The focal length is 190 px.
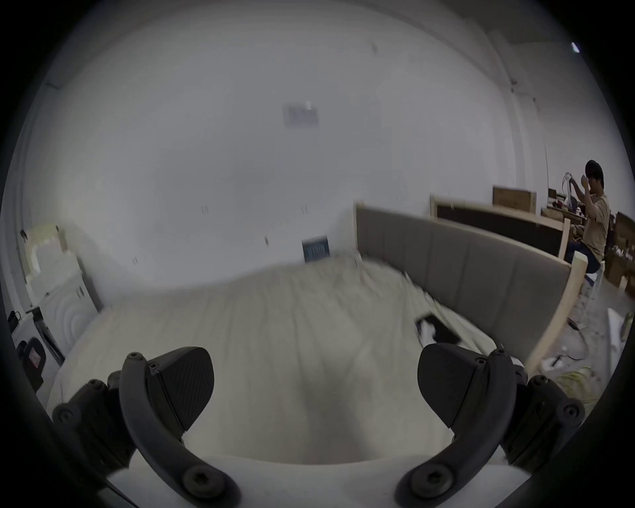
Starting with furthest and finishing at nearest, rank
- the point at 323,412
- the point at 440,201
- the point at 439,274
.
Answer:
the point at 440,201 > the point at 439,274 > the point at 323,412

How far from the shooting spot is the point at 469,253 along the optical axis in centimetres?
43.9

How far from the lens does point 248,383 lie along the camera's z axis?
410 mm

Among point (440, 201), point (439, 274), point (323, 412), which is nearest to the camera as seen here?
point (323, 412)

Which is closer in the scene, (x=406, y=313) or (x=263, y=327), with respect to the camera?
(x=406, y=313)

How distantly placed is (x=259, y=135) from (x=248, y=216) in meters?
0.503

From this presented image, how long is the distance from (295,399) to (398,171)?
151.2 cm

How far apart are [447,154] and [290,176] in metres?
1.519

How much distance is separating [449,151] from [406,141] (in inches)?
23.02

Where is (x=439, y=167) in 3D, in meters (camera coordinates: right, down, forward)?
(1.119, -0.805, 1.377)

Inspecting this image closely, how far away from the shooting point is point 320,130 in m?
1.032

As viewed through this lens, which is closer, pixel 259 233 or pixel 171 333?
pixel 171 333

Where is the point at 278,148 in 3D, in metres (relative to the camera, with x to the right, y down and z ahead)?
(-0.235, -0.633, 0.999)

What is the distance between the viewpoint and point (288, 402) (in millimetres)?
364

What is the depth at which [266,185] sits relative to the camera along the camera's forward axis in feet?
3.437

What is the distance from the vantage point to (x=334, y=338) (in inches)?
21.51

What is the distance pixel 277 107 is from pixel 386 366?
136.2 centimetres

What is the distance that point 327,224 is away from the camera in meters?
1.244

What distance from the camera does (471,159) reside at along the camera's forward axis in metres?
1.441

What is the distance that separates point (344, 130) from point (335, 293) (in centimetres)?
104.1

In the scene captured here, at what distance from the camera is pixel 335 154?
3.644 feet

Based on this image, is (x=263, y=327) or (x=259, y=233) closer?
(x=263, y=327)

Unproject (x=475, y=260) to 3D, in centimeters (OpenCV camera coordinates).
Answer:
(45.5, 1.6, 42.0)
